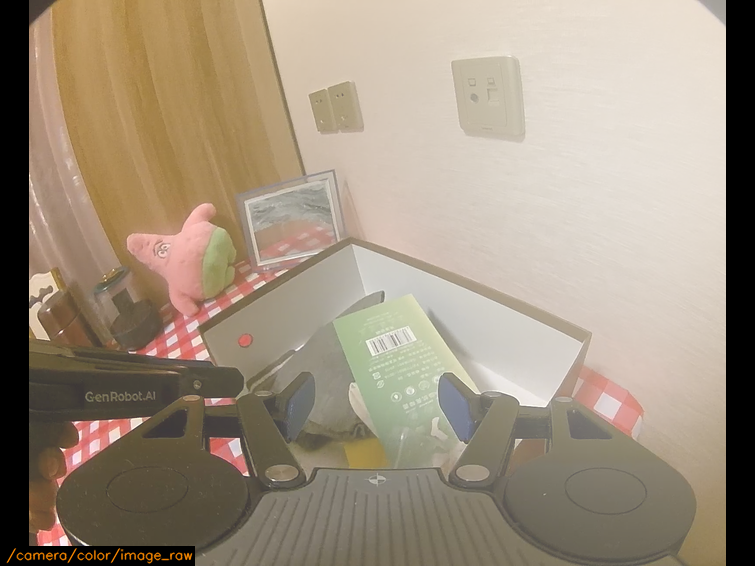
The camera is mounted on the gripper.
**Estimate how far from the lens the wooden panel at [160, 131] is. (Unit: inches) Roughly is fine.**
21

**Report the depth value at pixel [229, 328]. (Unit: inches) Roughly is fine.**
15

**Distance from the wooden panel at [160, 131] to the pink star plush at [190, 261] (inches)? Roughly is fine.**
12

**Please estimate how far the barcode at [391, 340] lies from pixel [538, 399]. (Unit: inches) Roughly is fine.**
7

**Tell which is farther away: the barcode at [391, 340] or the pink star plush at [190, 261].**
pink star plush

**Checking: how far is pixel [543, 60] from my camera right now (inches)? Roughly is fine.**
8

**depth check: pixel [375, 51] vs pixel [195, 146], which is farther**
pixel [195, 146]

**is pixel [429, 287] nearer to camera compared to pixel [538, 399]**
No.

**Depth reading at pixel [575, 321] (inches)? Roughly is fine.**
13

